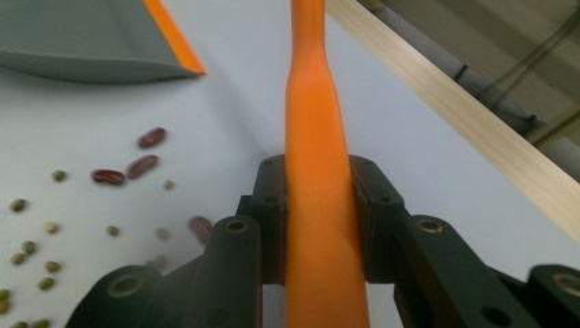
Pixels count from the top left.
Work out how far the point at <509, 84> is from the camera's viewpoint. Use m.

approximately 1.06 meters

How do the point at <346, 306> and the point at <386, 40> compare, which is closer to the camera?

the point at <346, 306>

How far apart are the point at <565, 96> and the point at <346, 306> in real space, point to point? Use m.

approximately 1.31 meters

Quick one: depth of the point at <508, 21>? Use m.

approximately 1.02 meters

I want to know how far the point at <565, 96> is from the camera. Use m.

approximately 0.99 meters

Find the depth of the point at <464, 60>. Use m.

approximately 1.18 meters

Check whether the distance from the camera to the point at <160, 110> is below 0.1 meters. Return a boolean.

false

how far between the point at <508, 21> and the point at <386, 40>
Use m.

approximately 1.01 meters

